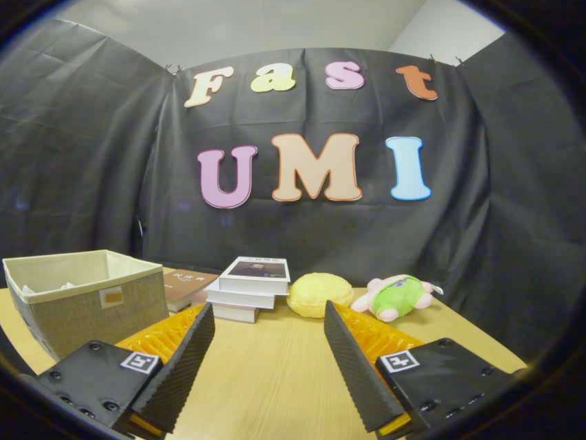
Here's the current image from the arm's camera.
What's the range from the camera to the green-and-pink plush toy, in metres? -> The camera is 0.428 m from the green-and-pink plush toy.
distance the brown book located at x=187, y=285 and the spot at x=409, y=99
(in metres) -> 1.227 m
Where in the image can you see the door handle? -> I don't see any door handle in this image.
Depth to the spot at x=240, y=233, please. (in metres) -> I'd estimate 0.970 m.
camera to the spot at x=149, y=224 distance pls
(in metres) -> Around 0.999 m.
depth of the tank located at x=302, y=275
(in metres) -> This photo doesn't show any tank.
Give the pixel coordinates of a yellow plush. -> x=319, y=294
